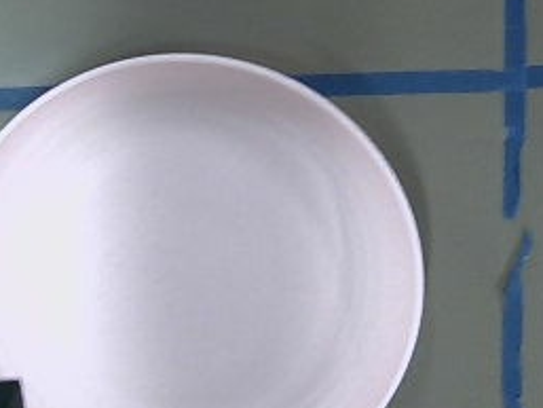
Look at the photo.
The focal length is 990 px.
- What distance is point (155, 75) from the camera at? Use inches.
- 15.5 inches
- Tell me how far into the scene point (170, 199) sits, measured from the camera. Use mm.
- 423 millimeters
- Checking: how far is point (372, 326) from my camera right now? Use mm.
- 436 millimeters
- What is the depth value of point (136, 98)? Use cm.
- 40.3 centimeters
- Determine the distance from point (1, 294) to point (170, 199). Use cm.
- 8.1 centimeters
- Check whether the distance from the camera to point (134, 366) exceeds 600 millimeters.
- nope
